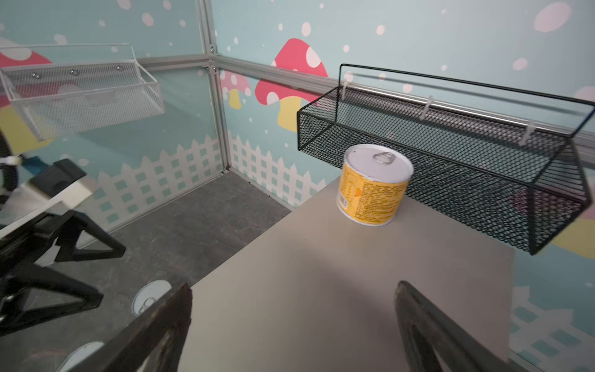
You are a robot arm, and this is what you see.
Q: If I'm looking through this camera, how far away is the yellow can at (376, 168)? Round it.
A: 23 cm, roughly.
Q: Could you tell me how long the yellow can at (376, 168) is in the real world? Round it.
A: It measures roughly 9 cm.
